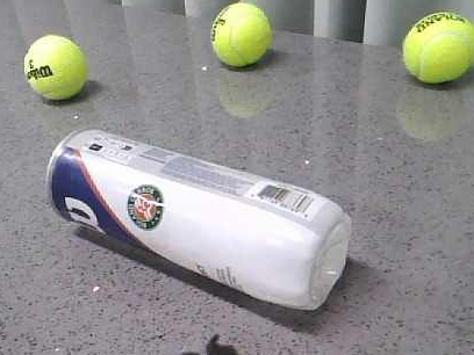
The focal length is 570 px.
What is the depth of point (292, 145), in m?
0.487
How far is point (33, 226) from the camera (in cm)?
44.1
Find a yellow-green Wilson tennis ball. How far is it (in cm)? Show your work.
Location: (241, 29)
Edges: (218, 56), (263, 11)
Apparent size = sqrt((263 - 218)^2 + (56 - 11)^2) = 64 px
True size: about 6.4 cm
Depth = focal length * true size / apparent size = 570 * 6.4 / 64 = 57.0 cm
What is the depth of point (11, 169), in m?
0.515
